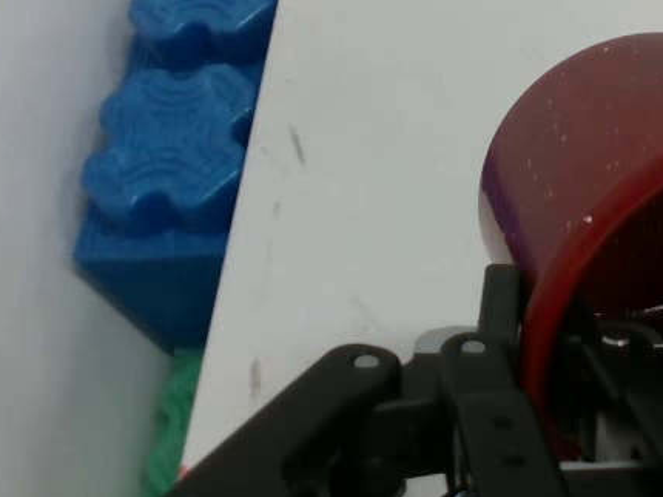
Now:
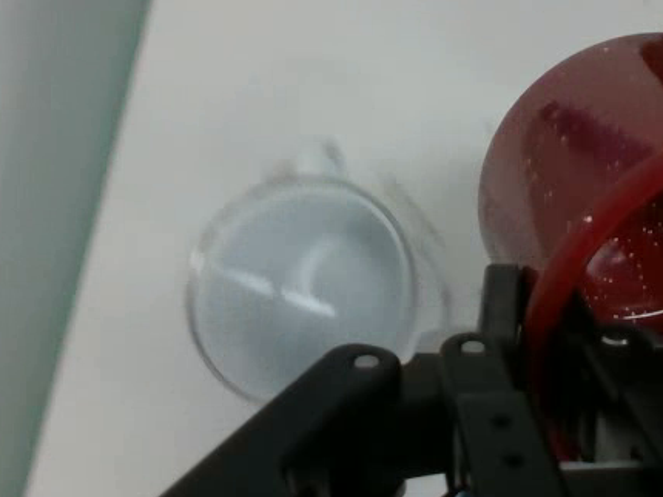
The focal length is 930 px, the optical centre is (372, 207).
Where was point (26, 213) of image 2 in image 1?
out of view
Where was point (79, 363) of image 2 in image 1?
out of view
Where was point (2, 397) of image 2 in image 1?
out of view
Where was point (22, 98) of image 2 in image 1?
out of view
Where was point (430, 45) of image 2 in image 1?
out of view
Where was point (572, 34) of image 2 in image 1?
out of view
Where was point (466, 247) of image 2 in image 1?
out of view
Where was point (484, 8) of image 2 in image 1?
out of view
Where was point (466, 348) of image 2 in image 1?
on the gripper
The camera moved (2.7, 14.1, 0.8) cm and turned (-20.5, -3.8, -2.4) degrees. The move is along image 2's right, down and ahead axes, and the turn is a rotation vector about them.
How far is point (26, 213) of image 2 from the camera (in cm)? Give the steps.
Same point in image 1: out of view, so can't triangulate
Depth by eye ≈ 53.5 cm
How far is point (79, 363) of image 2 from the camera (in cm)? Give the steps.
Same point in image 1: out of view, so can't triangulate
Depth by eye ≈ 42.6 cm
